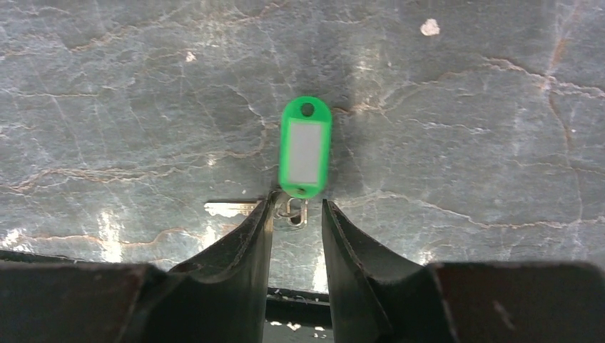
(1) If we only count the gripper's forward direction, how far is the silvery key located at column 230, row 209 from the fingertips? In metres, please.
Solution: 0.006 metres.
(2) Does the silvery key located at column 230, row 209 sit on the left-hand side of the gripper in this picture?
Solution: Yes.
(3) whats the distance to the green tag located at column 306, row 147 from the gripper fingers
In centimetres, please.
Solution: 3.9 centimetres.
